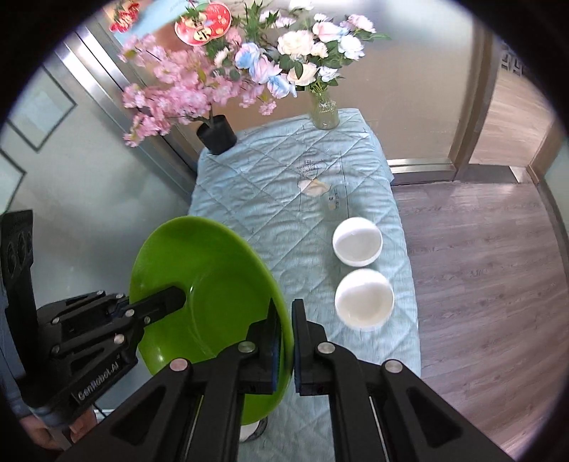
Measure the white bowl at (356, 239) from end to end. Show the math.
Physical size ≈ 10.2 cm
Edges: (340, 222), (373, 260)
Size in the image = sqrt((373 - 340)^2 + (260 - 222)^2) = 50 px
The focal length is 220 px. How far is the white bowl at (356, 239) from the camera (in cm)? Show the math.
Distance = focal length * physical size / size in the image = 220 * 10.2 / 50 = 44.9 cm
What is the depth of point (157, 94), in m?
0.403
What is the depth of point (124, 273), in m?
0.729
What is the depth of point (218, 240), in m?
0.128
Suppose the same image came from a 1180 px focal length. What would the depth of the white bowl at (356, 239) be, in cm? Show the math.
Distance = focal length * physical size / size in the image = 1180 * 10.2 / 50 = 240.7 cm
